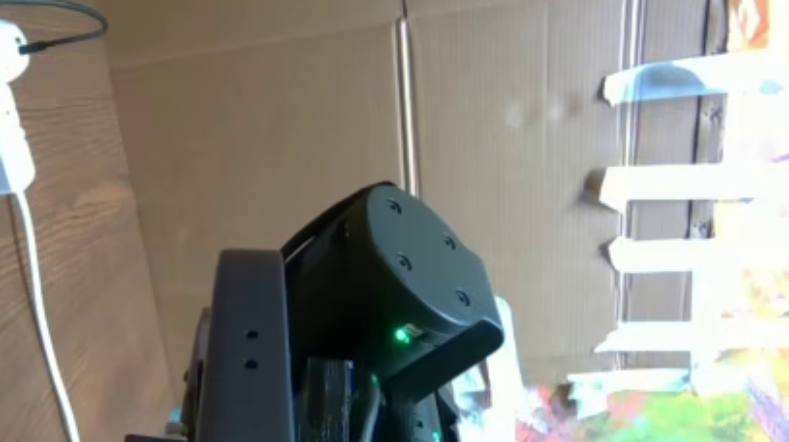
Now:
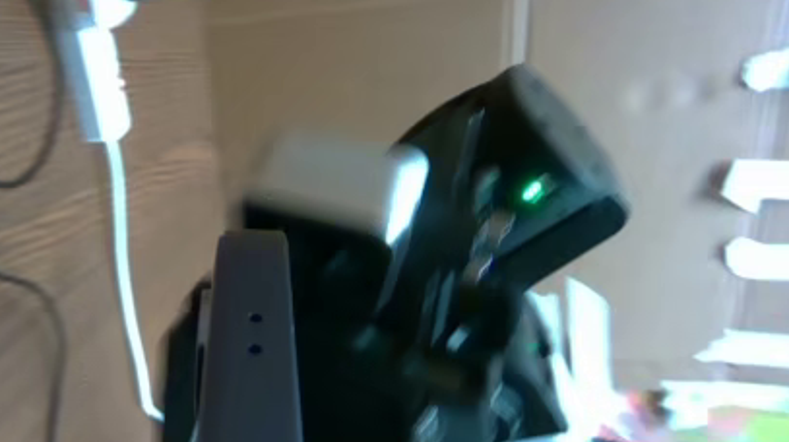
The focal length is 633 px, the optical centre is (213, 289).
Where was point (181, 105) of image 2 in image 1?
[90, 148]
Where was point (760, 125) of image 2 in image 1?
[620, 134]
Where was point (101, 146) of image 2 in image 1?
[11, 197]
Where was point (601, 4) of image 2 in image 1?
[475, 33]
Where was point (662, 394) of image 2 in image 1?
[568, 387]
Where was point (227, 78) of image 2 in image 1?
[136, 118]
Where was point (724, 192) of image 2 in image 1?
[600, 198]
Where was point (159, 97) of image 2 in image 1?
[68, 143]
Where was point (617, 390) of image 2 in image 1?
[529, 388]
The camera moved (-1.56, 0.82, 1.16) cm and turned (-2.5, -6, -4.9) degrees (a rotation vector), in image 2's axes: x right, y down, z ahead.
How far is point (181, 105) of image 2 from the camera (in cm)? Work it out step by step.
Same point in image 1: (90, 148)
Lens distortion: small
With the camera's turn undone = (90, 148) rotated by (2.5, 6, 4.9) degrees = (170, 114)
Parallax in x = 170 - 181 = -11 px
Pixels from centre = 170 - 213 = -43 px
Depth = (focal length * move right - pixels from centre * move ahead) / parallax = (633 * (-1.56) - (-43) * 1.16) / (-11) = (-987.48 - (-49.88)) / (-11) = -937.6 / (-11) = 85.2 cm
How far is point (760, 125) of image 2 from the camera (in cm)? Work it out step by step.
Same point in image 1: (620, 134)
Lens distortion: too large to triangulate
Depth by eye: about 80.8 cm
